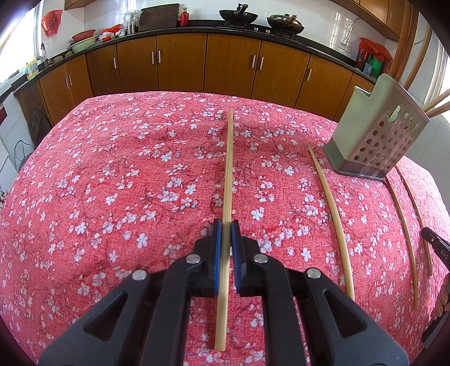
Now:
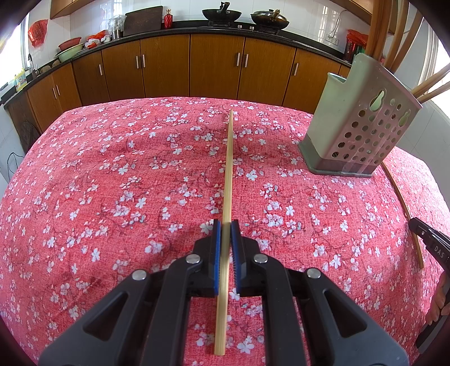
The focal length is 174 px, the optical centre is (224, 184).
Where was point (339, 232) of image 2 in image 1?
[360, 224]
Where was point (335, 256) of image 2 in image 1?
[358, 244]
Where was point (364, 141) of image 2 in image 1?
[381, 147]
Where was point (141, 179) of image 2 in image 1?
[187, 167]
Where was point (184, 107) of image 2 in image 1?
[219, 104]
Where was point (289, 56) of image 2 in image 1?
[303, 61]
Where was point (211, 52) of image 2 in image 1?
[228, 52]
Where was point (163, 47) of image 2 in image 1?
[180, 44]
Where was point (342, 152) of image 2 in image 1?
[362, 156]
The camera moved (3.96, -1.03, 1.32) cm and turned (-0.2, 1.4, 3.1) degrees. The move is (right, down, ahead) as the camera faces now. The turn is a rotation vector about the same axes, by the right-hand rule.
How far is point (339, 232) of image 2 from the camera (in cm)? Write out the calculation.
Match in image 1: (360, 224)
Lens distortion: too large to triangulate
Depth by eye ~ 13.6 cm
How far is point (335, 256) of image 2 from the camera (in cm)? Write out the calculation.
Match in image 1: (358, 244)
Lens distortion: too large to triangulate
Depth by eye ~ 12.0 cm
